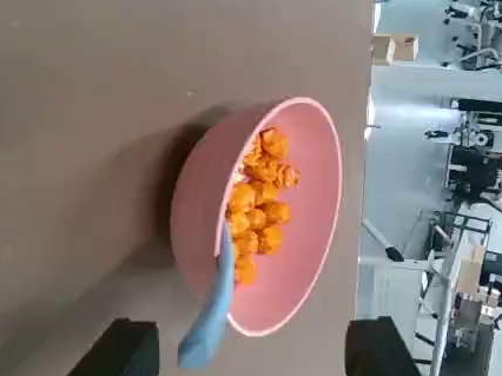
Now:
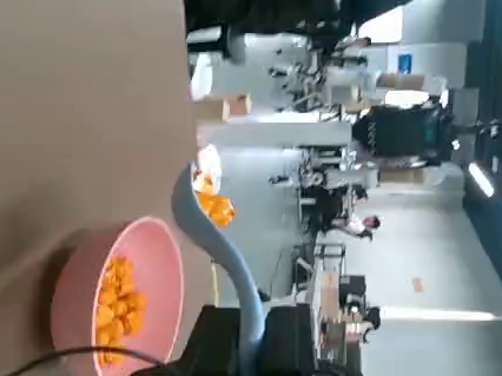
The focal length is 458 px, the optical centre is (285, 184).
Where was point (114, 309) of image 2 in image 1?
[251, 216]
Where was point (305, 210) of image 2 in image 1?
[453, 176]
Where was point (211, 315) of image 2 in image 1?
on the gripper
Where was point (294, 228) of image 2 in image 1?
[437, 193]
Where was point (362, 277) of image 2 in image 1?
out of view
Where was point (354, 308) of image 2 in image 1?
[495, 289]
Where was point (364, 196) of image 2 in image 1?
out of view
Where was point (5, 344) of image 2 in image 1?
[112, 224]
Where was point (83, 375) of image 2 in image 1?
[200, 287]
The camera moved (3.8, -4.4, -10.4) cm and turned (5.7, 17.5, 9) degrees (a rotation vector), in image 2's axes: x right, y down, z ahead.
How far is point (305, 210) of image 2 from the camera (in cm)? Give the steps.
Match in image 1: (453, 176)
Lens distortion: small
With the camera's turn undone = (453, 176) rotated by (-5.7, -17.5, -9) degrees = (307, 207)
Disparity in y = 207 - 210 = -3 px, too small to triangulate
Depth by eye: about 725.3 cm
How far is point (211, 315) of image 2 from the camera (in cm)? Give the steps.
Match in image 1: it moves with the camera, so can't triangulate
Depth by eye: about 13.5 cm
